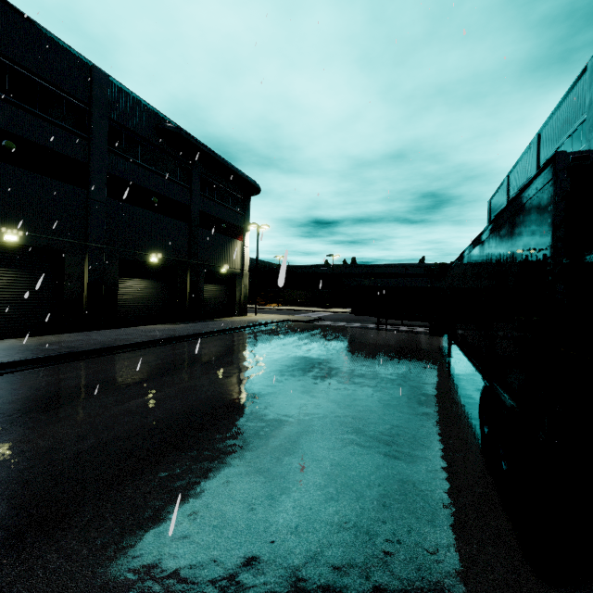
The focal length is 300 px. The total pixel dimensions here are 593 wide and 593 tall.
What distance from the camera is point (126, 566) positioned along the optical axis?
9.27 ft

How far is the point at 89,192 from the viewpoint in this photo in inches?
651

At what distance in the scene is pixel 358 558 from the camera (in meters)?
2.99

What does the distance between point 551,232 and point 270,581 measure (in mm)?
4204

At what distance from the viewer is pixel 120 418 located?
240 inches

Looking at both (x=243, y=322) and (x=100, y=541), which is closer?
(x=100, y=541)

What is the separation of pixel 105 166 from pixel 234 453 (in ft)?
62.3

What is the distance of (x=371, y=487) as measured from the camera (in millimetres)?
4105

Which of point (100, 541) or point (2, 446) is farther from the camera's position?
point (2, 446)

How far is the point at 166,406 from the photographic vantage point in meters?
6.81

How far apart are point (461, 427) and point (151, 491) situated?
5.79 m

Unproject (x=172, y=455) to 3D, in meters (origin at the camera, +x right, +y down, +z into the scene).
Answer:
(-1.99, 2.56, 4.77)

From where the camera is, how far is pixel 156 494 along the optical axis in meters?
3.85

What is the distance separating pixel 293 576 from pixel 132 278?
20603mm

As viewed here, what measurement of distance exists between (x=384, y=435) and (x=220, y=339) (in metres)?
12.7

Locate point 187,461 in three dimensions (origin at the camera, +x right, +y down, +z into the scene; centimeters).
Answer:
(-169, 257, 460)

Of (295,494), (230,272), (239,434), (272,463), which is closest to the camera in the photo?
(295,494)

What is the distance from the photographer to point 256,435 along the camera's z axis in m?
5.55

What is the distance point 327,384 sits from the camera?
892cm

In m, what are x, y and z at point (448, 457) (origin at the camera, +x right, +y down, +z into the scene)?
(2.55, 2.69, 4.97)

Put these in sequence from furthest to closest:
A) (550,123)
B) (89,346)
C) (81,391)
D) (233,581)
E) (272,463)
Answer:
(550,123)
(89,346)
(81,391)
(272,463)
(233,581)

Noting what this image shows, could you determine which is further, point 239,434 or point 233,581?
point 239,434

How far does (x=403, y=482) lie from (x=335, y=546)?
5.21ft
